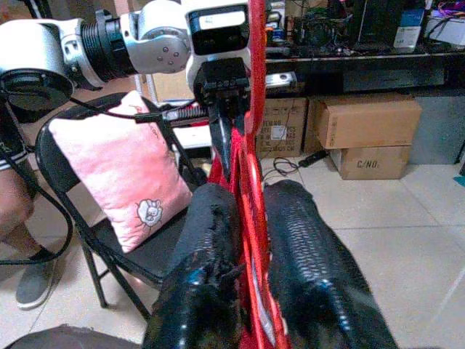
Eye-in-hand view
**Question:** Grasp planning: width of the pink pillow at pixel (120, 158)? No need to be exact. Tell me briefly.
**Answer:** I'd put it at 24 cm.

**Question:** What's the real length of the pink pillow at pixel (120, 158), longest dimension? No need to be exact. Tell me briefly.
**Answer:** Looks like 35 cm.

**Question:** How far does the pink pillow at pixel (120, 158) lie from the point of view of this shot? No need to be exact. Tell me briefly.
**Answer:** Around 78 cm.

